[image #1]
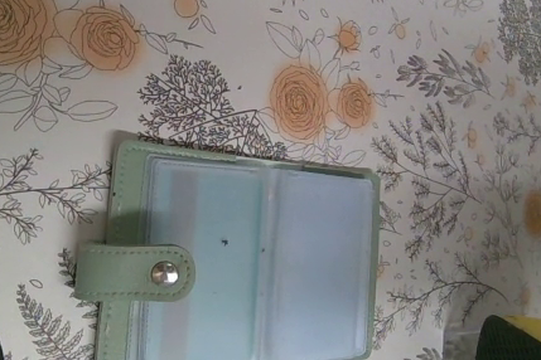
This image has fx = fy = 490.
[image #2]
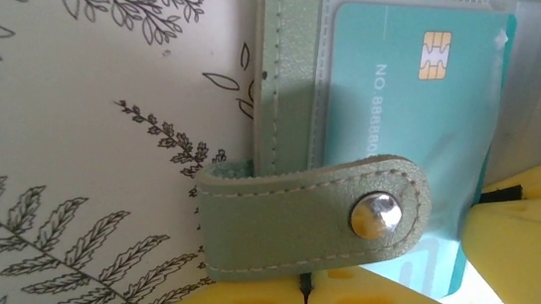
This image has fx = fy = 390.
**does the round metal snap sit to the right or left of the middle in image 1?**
Left

